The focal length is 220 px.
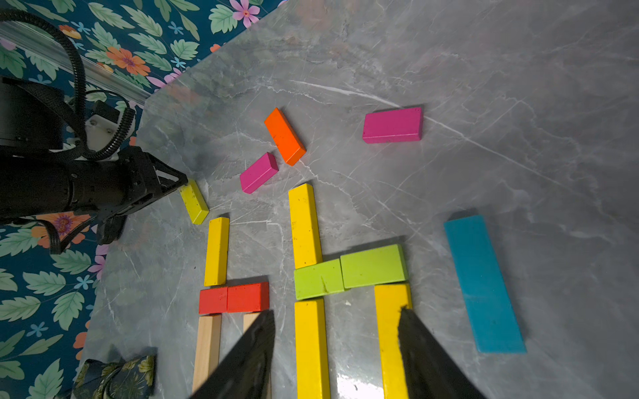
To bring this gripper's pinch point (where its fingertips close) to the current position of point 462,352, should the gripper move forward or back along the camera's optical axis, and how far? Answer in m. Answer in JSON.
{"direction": "forward", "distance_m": 0.080}

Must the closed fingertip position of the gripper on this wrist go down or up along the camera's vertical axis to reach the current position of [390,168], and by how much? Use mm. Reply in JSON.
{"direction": "up", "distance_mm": 77}

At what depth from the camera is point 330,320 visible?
235 millimetres

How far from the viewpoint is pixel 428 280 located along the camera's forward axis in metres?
0.198

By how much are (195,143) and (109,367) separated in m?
0.408

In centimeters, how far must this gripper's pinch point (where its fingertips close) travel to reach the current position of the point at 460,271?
13.3

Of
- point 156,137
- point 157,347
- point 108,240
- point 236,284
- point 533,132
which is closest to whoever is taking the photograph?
point 533,132

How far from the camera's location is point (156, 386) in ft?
1.152

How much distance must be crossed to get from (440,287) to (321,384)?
0.460 ft

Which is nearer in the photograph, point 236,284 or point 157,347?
point 236,284

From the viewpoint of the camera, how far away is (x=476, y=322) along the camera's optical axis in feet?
0.538

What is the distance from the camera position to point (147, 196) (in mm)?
300

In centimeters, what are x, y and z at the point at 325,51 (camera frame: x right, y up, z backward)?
(-0.3, 19.8, -33.1)

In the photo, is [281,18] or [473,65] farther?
[281,18]

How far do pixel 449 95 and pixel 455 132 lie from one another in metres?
0.039

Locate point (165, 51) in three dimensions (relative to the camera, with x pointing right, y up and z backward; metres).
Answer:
(-0.393, 0.325, -0.542)

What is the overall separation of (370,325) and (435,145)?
0.175 metres

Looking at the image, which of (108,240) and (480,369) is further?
(108,240)

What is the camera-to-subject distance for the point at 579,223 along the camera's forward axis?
15.9 centimetres

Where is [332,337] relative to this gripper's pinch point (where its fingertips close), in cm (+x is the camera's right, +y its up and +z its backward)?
(0.5, -8.6, -13.5)

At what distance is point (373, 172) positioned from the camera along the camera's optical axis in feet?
0.812

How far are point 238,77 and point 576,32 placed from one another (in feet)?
1.512

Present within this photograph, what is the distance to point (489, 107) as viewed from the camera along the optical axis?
0.205 metres

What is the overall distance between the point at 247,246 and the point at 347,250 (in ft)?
0.515

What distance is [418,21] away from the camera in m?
0.264

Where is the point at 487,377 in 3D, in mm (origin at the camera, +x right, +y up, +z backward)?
(117, -125, -164)

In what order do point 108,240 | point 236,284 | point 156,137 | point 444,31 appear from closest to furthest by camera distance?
point 444,31 → point 236,284 → point 108,240 → point 156,137
